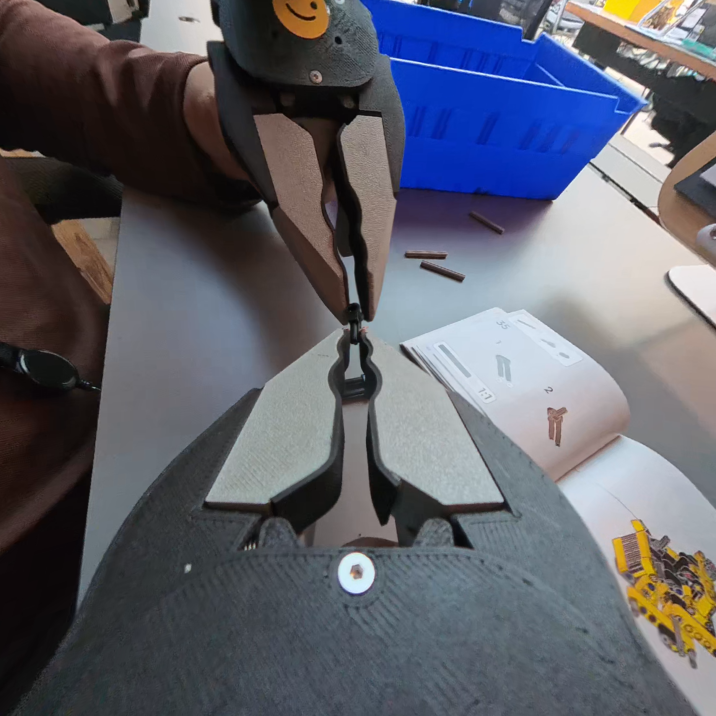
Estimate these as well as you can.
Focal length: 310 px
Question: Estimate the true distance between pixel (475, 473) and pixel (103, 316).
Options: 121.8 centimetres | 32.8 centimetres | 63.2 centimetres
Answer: 32.8 centimetres

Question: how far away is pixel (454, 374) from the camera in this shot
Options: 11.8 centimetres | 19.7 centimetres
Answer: 19.7 centimetres

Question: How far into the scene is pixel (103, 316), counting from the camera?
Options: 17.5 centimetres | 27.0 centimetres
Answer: 27.0 centimetres

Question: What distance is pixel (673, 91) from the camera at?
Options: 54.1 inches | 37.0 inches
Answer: 54.1 inches

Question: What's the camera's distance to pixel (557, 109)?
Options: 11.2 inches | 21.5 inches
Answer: 11.2 inches

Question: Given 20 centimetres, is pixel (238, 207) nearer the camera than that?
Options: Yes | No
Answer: No

